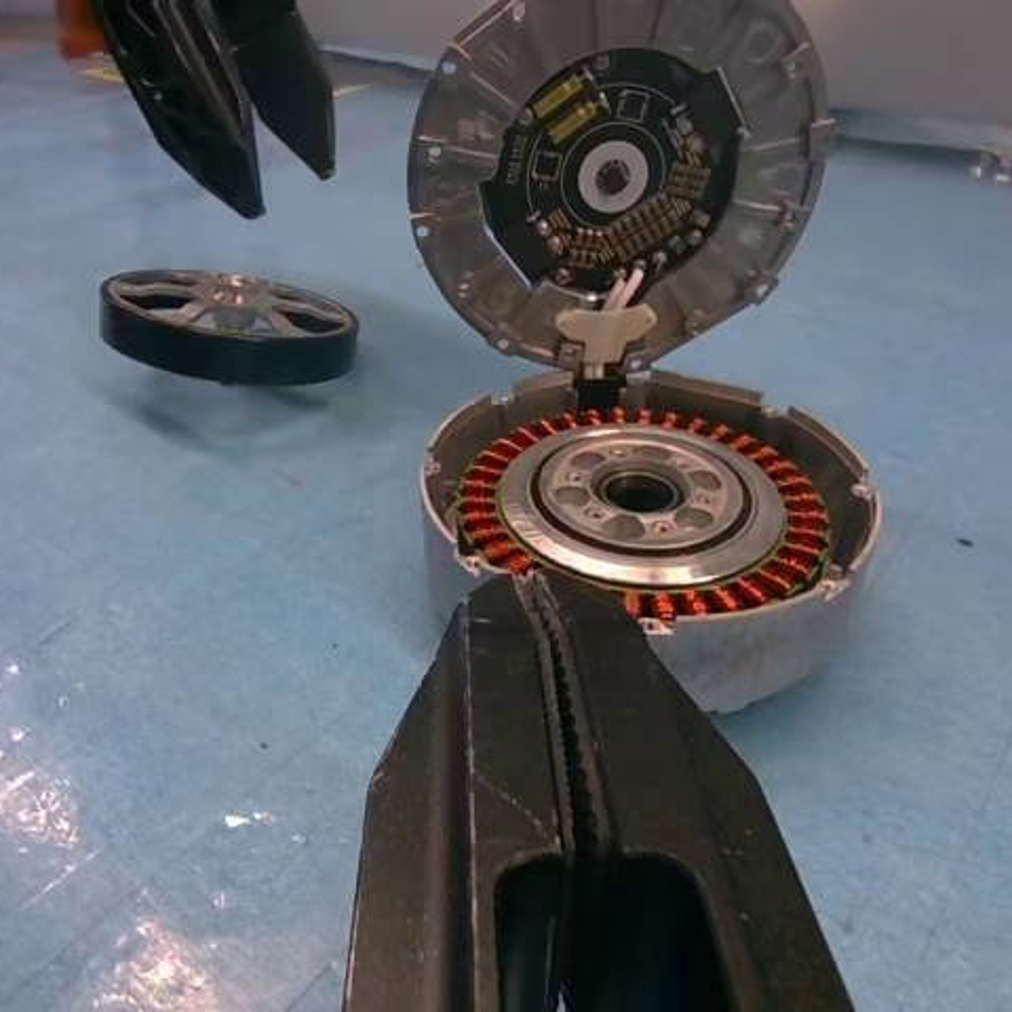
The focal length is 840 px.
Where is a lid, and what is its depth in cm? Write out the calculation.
Location: (616, 157)
Edges: (410, 185), (816, 185)
Apparent size = 816 − 410 = 406 px
Real size ≈ 9.5 cm
Distance = focal length × real size / apparent size = 840 × 9.5 / 406 = 19.7 cm
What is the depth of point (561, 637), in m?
0.081
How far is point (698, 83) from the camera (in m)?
0.182
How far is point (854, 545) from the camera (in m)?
0.175
